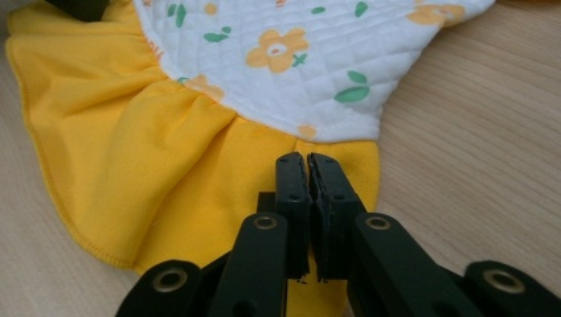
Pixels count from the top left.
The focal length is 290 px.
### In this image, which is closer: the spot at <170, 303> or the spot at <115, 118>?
The spot at <170, 303>.

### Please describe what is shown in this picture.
A black gripper is positioned over a garment with a white, floral-patterned quilted section and a yellow ruffled section, which lies on a light wood-grain surface.

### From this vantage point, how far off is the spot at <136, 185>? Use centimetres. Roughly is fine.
9 cm.

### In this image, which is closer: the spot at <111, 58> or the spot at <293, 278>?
The spot at <293, 278>.

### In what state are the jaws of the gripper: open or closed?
Closed or nearly closed

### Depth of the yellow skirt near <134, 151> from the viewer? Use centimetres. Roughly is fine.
10 cm.

